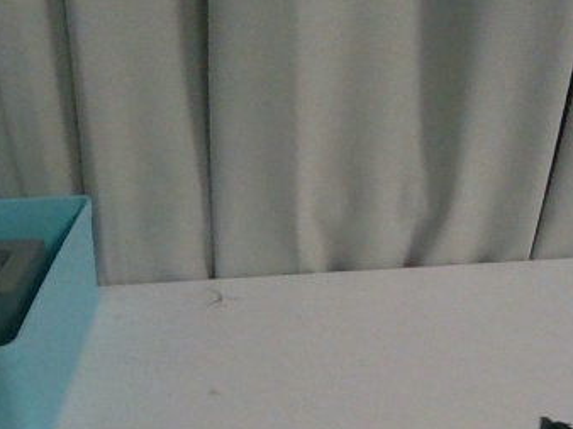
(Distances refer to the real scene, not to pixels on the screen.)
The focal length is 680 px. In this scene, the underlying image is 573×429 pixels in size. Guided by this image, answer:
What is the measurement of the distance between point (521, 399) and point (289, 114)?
0.963 ft

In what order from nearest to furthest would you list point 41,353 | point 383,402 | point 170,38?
point 41,353 → point 383,402 → point 170,38

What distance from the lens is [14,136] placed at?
1.862 feet

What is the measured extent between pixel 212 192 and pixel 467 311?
0.254 m

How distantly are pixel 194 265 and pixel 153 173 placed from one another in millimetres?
103

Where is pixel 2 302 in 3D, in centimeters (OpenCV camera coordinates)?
(-20.7, 6.4, 48.0)

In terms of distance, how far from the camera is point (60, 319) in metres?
0.482

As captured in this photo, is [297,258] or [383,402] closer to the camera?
[383,402]

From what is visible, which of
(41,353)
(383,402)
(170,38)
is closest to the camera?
(41,353)

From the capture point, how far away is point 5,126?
56.7cm

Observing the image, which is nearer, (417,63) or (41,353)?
(41,353)

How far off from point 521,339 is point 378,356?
0.406 ft

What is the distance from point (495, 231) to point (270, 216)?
8.87 inches

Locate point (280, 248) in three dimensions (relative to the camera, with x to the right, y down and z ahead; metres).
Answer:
(-0.006, 0.033, 0.650)

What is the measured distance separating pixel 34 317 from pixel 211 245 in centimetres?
25.1

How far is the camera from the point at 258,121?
22.98 inches

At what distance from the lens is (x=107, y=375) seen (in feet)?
1.716

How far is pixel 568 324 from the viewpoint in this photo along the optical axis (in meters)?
0.586

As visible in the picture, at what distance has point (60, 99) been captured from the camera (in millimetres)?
567

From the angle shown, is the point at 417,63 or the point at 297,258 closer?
the point at 417,63

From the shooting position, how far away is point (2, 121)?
564mm

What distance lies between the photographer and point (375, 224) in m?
0.652

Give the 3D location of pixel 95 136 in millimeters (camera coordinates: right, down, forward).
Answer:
(-160, -65, 571)
